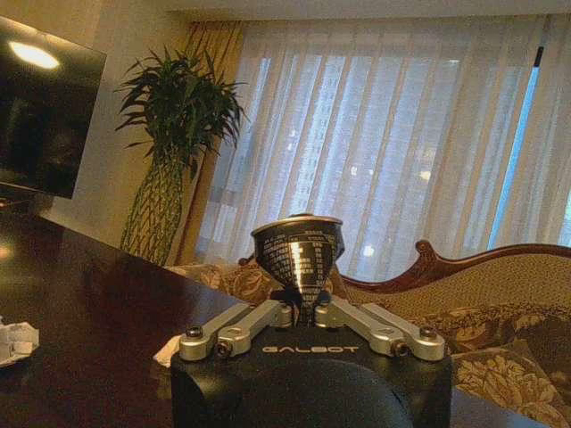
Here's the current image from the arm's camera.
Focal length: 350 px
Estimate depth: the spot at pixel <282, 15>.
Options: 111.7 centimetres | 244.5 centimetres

244.5 centimetres

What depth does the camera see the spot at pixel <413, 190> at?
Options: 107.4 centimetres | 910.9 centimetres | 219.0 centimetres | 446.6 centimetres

219.0 centimetres

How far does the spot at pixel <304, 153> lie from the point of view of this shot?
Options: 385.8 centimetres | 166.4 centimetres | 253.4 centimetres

253.4 centimetres

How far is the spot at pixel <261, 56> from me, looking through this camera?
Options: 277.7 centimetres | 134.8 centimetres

277.7 centimetres

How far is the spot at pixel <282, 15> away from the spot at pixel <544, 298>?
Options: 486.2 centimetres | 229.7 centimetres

229.7 centimetres

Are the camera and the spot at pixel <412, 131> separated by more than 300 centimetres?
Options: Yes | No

No

